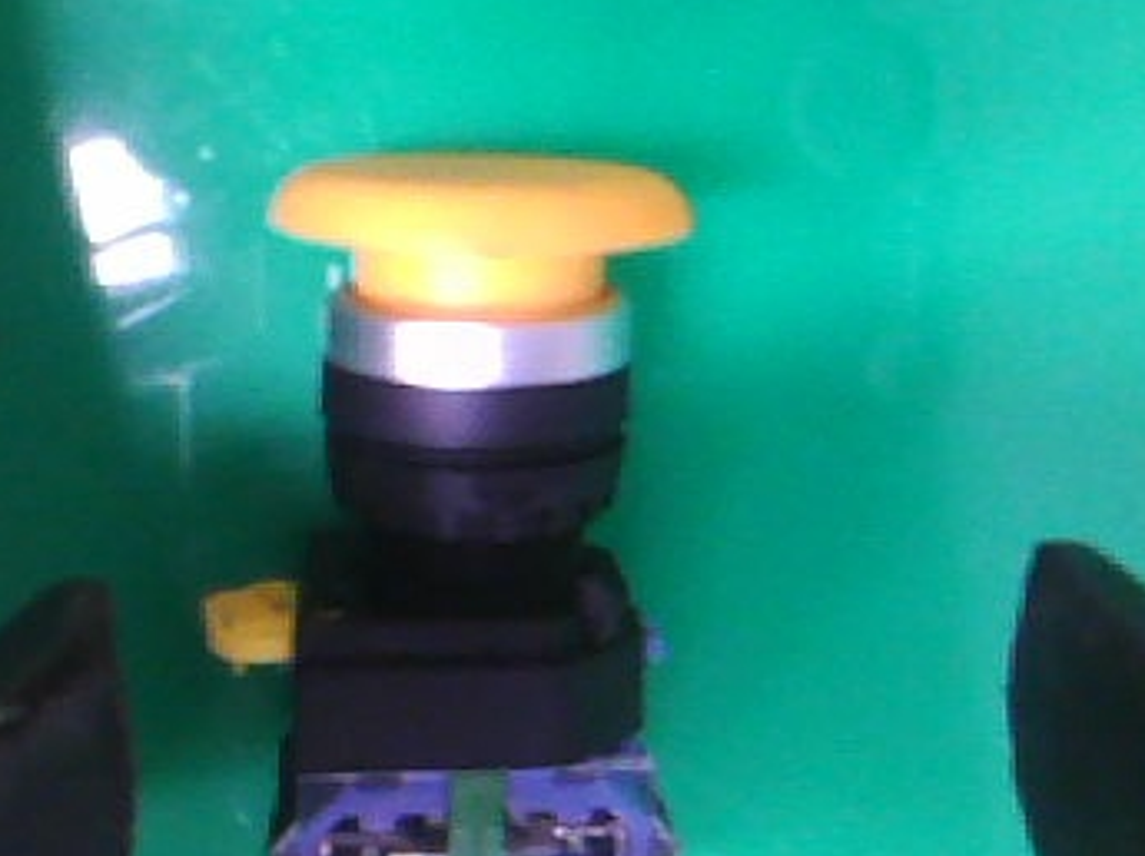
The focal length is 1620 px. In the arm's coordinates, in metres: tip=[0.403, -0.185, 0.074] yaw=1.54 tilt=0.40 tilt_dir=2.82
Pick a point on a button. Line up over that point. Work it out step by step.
Button: at (476, 615)
Going straight down, the gripper lands at: (568, 649)
Error right in the picture ≈ -0.007 m
Error up in the picture ≈ 0.003 m
Picture right, in the arm's axes = (cos(yaw), sin(yaw)) = (cos(1.54), sin(1.54)) = (0.031, 1.000)
Picture up, in the arm's axes = (-sin(yaw), cos(yaw)) = (-1.000, 0.031)
Move = error right × picture right + error up × picture up = -0.007 × (0.031, 1.000) + 0.003 × (-1.000, 0.031) = (-0.003, -0.007) m
New position = tip + move = (0.403, -0.185) + (-0.003, -0.007) = (0.400, -0.192) m
Distance to move = √((-0.003)² + (-0.007)²) = 0.008 m
Lined up to begin with (within 0.02 m)? 0.008 < 0.02, so yes
